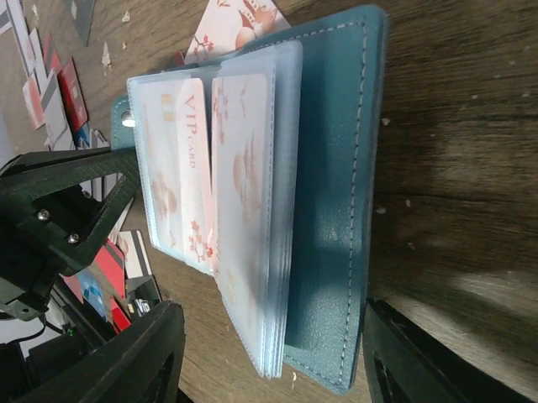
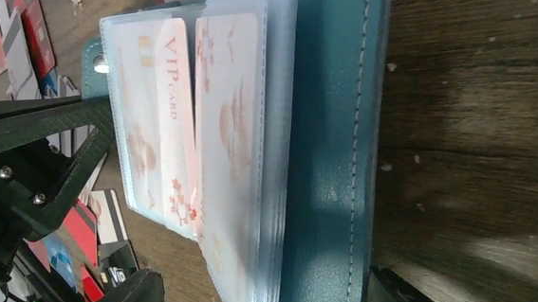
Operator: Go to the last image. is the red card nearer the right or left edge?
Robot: left
